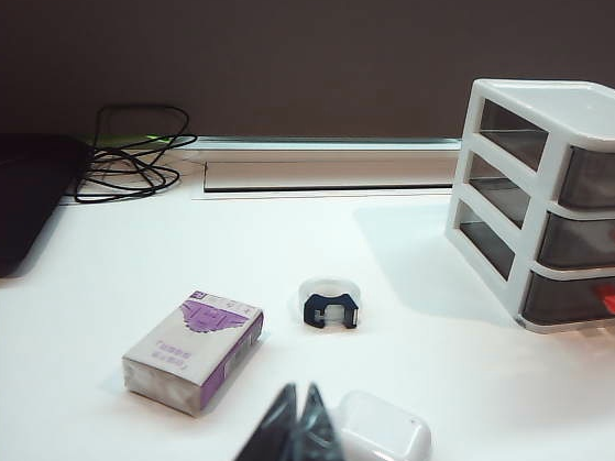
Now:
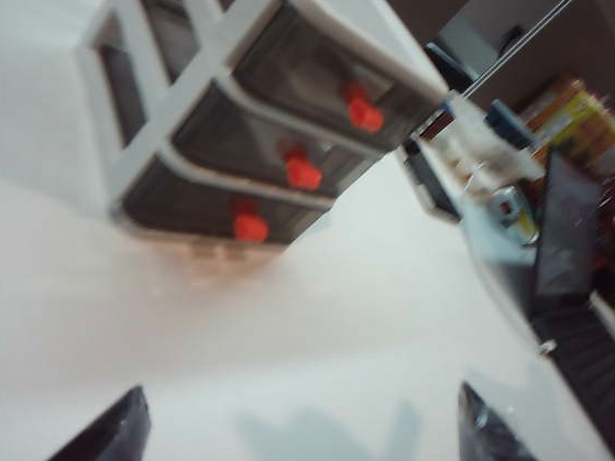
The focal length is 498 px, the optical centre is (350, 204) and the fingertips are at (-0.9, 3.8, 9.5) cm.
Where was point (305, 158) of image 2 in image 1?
out of view
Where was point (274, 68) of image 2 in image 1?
[584, 187]
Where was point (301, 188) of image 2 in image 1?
out of view
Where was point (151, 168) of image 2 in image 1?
[531, 281]
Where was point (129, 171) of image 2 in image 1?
[518, 288]
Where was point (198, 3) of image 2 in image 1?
[516, 173]
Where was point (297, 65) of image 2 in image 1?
[599, 178]
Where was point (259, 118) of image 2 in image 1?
[589, 222]
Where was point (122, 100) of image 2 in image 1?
[489, 252]
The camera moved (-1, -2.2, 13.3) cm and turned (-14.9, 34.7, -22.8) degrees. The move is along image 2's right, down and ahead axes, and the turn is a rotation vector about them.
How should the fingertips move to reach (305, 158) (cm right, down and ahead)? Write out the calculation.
Match in image 1: out of view, so can't triangulate
Depth ≈ 28.4 cm
Right of the camera = (x - centre x) · depth / focal length = (305 - 350) · 28.4 / 498 = -2.6 cm
Down from the camera = (y - centre y) · depth / focal length = (158 - 204) · 28.4 / 498 = -2.6 cm
From the fingertips = (right, down, depth) - fingertips = (-2.6, -2.6, 28.4) - (-0.9, 3.8, 9.5) = (-1.7, -6.4, 18.9) cm
If I closed now, would that point be between the fingertips? no
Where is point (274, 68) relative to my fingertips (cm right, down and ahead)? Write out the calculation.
Match in image 1: (584, 187)
Lens distortion: small, but the parallax is too slight for a reliable depth
Depth ≈ 22.4 cm
Right of the camera = (x - centre x) · depth / focal length = (274 - 350) · 22.4 / 498 = -3.4 cm
Down from the camera = (y - centre y) · depth / focal length = (68 - 204) · 22.4 / 498 = -6.1 cm
From the fingertips = (right, down, depth) - fingertips = (-3.4, -6.1, 22.4) - (-0.9, 3.8, 9.5) = (-2.5, -9.9, 12.9) cm
If I closed now, would that point be between the fingertips? no
